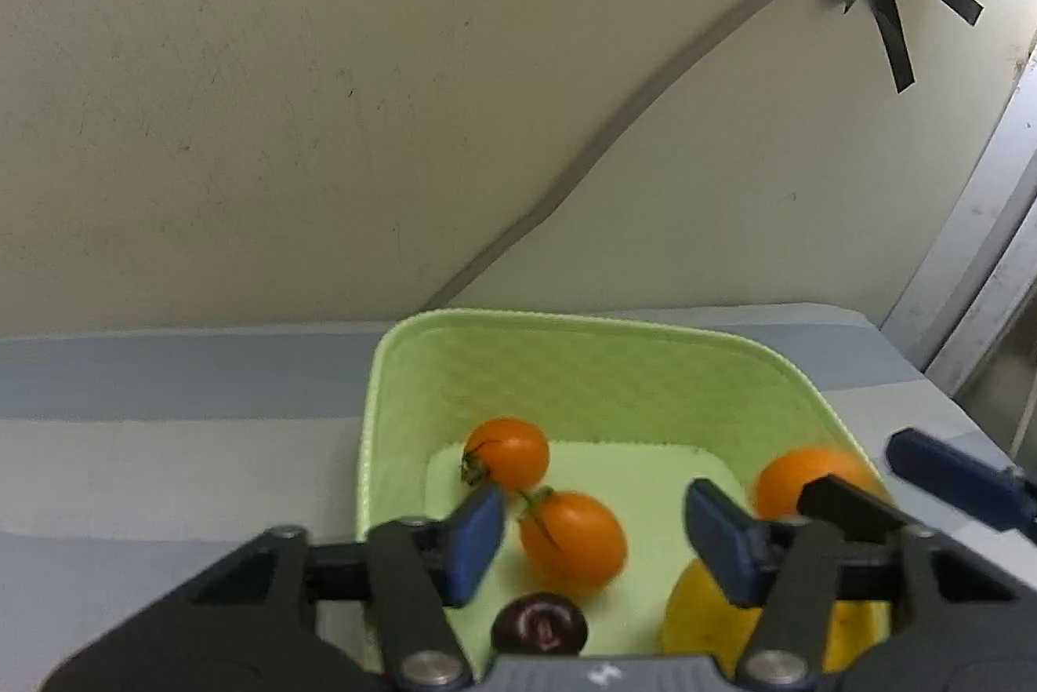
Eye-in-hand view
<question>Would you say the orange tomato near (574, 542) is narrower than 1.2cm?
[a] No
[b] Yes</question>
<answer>a</answer>
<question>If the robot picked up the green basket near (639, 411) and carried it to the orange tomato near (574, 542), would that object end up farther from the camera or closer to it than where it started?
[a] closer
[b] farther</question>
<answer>a</answer>
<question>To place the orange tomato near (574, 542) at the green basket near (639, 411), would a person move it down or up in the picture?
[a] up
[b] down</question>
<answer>a</answer>
